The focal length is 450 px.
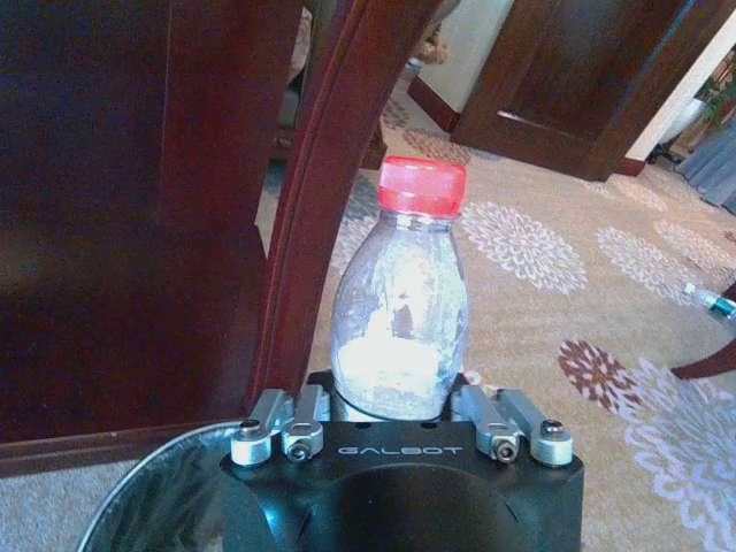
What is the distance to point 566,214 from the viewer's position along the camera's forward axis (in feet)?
5.708

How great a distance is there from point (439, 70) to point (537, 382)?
1.628 m

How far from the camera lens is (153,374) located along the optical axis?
611 mm

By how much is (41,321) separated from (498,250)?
1126 millimetres

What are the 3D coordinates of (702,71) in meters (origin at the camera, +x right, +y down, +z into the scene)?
(1.607, -0.983, 2.117)

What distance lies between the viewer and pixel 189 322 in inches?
27.31

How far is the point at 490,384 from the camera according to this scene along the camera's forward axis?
89.4 centimetres

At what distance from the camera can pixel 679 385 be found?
1.121 metres

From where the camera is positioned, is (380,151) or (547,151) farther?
(547,151)

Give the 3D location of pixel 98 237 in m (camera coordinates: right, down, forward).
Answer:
(-0.438, -0.069, 0.739)

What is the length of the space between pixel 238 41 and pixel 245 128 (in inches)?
5.37

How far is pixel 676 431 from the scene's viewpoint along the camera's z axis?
0.988m

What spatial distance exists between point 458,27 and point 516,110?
46.7cm

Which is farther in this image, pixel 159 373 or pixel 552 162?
pixel 552 162

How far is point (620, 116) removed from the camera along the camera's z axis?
6.403 feet

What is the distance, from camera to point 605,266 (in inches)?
59.31

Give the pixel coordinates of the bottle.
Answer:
(400, 316)

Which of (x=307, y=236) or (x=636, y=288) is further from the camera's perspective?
(x=636, y=288)
